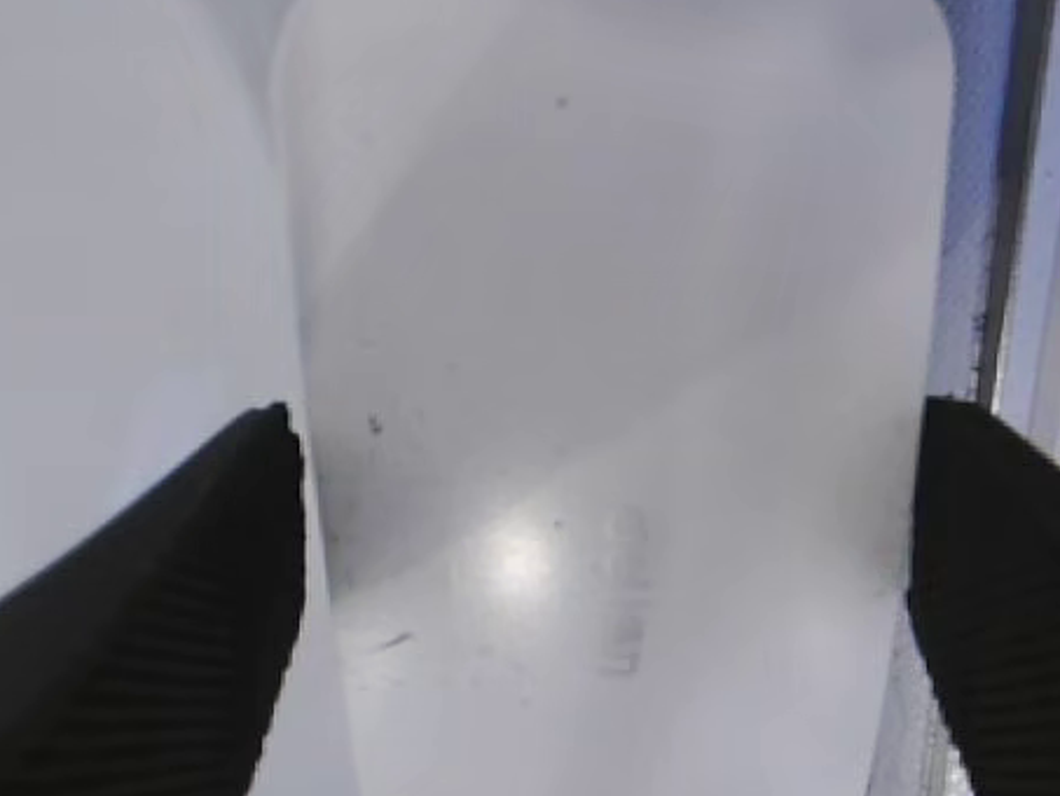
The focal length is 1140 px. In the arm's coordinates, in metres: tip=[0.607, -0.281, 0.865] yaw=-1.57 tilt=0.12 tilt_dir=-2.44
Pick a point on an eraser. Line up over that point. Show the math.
Eraser: at (611, 256)
Where the gripper would land: (605, 477)
Offset right in the image ≈ 0.001 m
Offset up in the image ≈ 0.026 m
Image right, in the arm's axes = (cos(yaw), sin(yaw)) = (cos(-1.57), sin(-1.57)) = (0.001, -1.000)
Image up, in the arm's axes = (-sin(yaw), cos(yaw)) = (1.000, 0.001)
Move = offset right × image right + offset up × image up = 0.001 × (0.001, -1.000) + 0.026 × (1.000, 0.001) = (0.026, -0.001) m
New position = tip + move = (0.607, -0.281) + (0.026, -0.001) = (0.633, -0.282) m
Distance to move = √(0.026² + (-0.001)²) = 0.026 m
Lined up before moving (within 0.02 m)? 0.026 ≥ 0.02, so no
